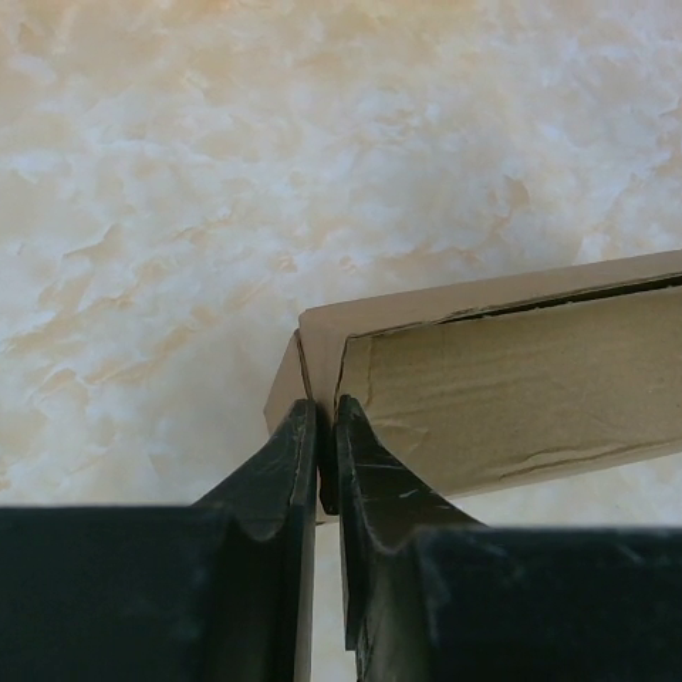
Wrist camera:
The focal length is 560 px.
Measured from the fingertips, the box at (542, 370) is 0.07 m away.
